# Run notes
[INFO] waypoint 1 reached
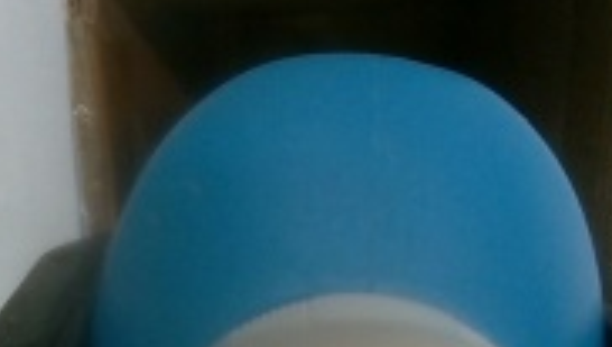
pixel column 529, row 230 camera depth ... 80 mm
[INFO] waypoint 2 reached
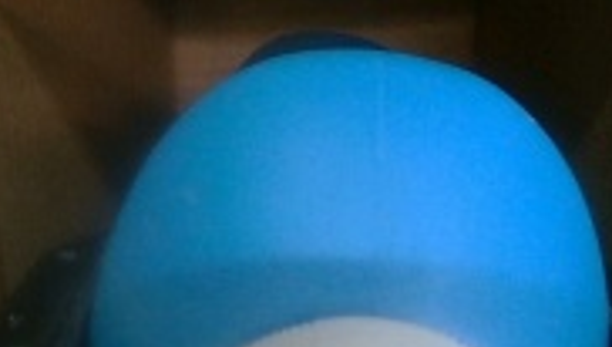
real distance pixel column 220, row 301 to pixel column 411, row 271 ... 19 mm
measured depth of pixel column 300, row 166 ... 74 mm
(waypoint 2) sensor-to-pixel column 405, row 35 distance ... 258 mm
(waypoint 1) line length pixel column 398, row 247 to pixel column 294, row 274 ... 11 mm
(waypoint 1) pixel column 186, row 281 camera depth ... 74 mm
